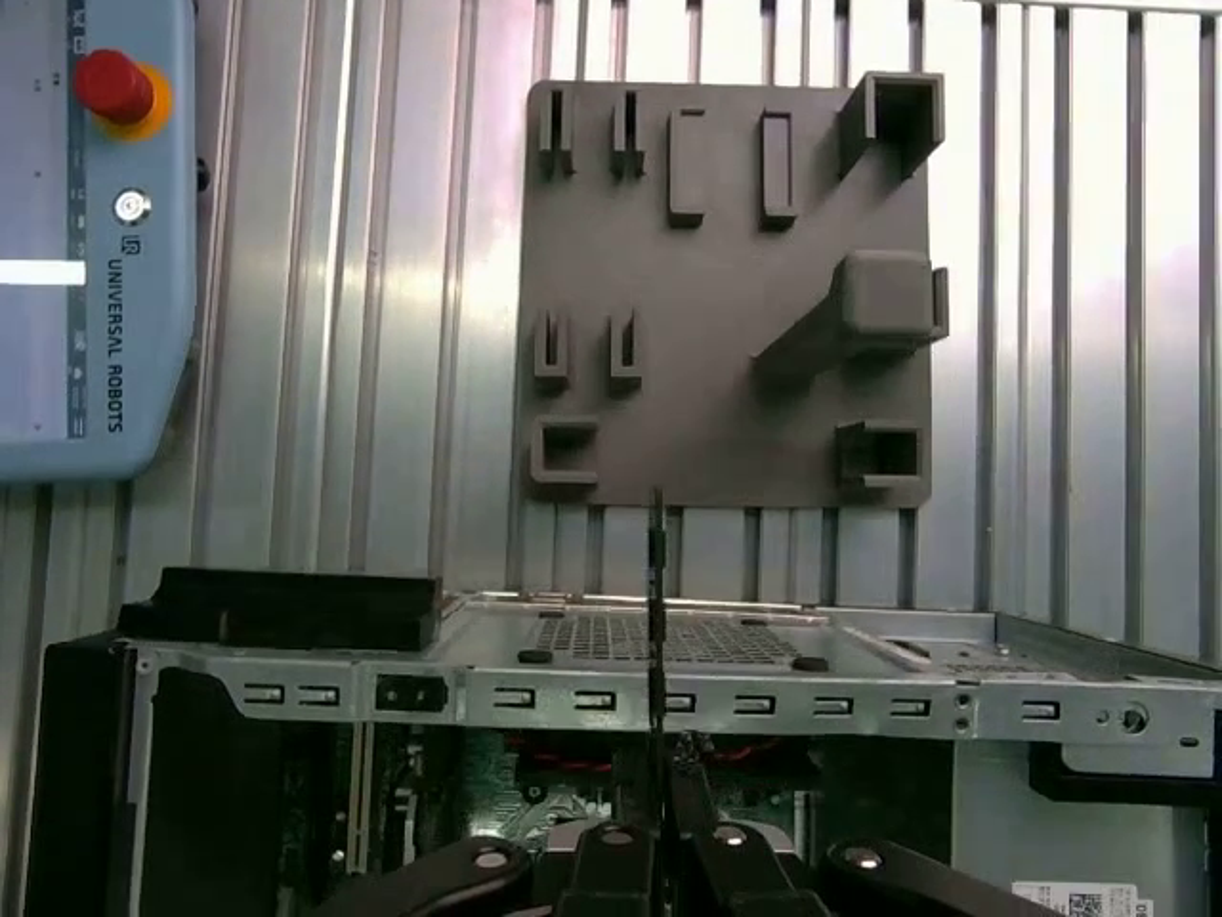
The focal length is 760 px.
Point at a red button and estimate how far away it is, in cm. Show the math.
Position in the image: (111, 86)
Endpoints: (91, 109), (136, 65)
Size in the image = √((136 − 91)² + (109 − 65)²) = 63 px
Physical size ≈ 2.7 cm
Distance = focal length × physical size ÷ size in the image = 760 × 2.7 ÷ 63 = 32.6 cm
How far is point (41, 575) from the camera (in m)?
0.371
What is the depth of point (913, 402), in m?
0.380
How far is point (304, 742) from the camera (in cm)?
35.6
